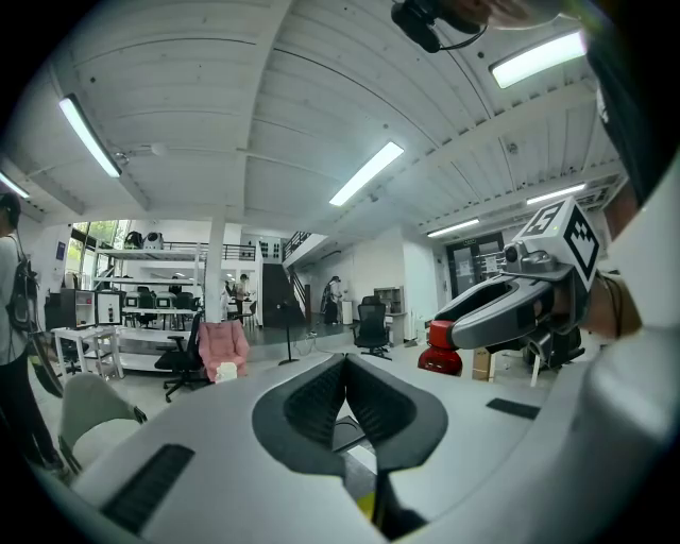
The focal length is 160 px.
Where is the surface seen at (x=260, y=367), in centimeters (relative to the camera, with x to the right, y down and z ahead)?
(-139.0, 157.4, 231.5)

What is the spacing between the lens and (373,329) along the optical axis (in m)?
2.697

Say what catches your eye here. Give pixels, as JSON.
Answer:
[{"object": "bottle", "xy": [440, 347]}]

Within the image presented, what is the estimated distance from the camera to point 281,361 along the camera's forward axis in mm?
2572

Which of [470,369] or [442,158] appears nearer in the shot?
[442,158]

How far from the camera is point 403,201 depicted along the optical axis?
108.39 inches

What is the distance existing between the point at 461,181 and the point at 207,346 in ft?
14.231

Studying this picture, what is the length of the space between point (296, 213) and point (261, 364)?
291.6 centimetres

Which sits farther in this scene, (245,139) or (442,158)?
(442,158)

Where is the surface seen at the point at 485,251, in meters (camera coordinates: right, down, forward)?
(4.212, -0.673, 3.861)

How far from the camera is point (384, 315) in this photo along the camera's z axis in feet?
8.810

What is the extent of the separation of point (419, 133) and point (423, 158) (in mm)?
418

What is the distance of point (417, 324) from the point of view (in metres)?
3.351

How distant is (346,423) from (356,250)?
4.479 m

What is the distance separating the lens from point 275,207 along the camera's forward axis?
2.783 m

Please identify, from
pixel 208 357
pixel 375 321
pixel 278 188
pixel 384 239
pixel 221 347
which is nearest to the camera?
pixel 208 357

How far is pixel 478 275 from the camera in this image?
4.031 metres

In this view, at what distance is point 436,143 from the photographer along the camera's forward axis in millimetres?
1432
